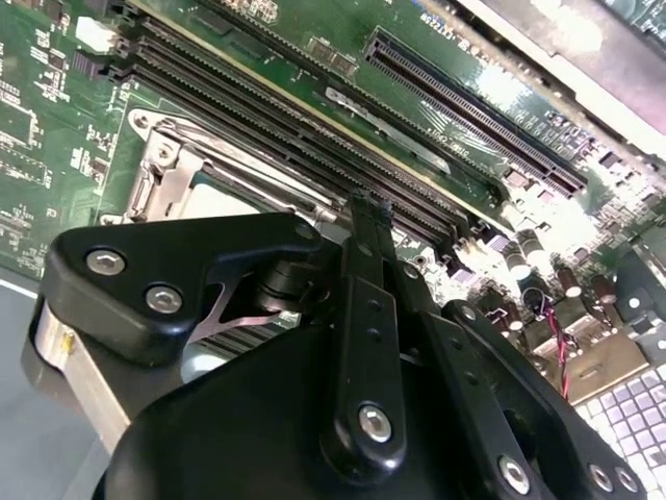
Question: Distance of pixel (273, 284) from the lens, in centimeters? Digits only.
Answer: 10.6

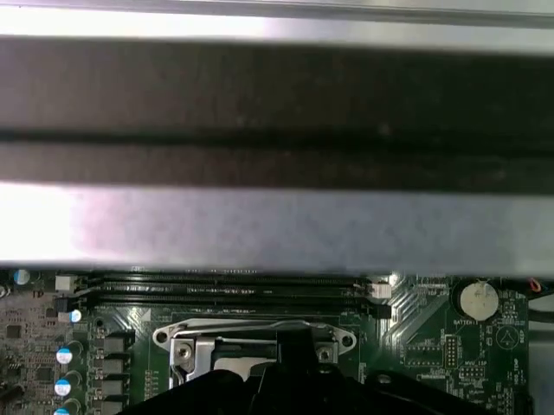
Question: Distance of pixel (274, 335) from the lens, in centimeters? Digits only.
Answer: 17.1

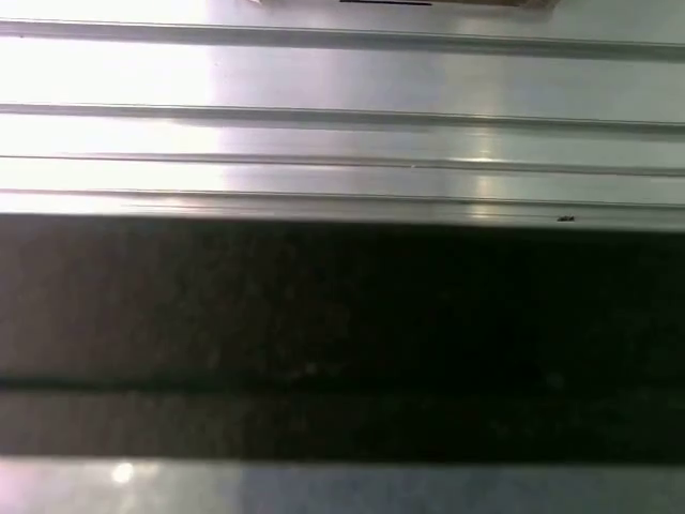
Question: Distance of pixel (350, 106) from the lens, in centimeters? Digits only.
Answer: 19.9

